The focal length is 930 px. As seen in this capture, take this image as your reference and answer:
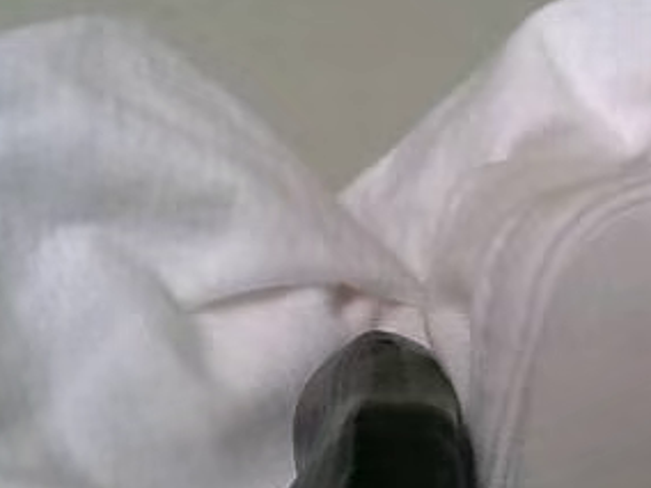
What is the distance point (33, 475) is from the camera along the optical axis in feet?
0.31

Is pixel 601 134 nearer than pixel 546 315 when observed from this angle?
No

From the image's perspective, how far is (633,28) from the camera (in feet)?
0.36

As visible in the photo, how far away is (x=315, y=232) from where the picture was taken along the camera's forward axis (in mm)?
111

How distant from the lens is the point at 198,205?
108 millimetres

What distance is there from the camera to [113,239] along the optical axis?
106mm

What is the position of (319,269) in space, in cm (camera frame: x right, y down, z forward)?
(-0.1, 0.3, 10.9)

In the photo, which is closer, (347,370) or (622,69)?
(347,370)

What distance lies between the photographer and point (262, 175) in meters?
0.11

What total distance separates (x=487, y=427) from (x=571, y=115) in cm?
5.5

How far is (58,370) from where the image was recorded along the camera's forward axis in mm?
99

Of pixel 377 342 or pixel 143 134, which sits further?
pixel 143 134

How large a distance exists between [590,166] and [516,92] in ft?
0.07

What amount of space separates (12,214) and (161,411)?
2.7 cm

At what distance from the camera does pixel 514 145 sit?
0.372 feet

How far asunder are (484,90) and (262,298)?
4.2cm

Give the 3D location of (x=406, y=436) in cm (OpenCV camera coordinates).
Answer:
(0.6, 1.3, 6.4)

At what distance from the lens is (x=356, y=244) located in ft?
0.37

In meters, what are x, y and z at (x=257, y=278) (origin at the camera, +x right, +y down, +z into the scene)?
(-0.008, 0.004, 0.107)
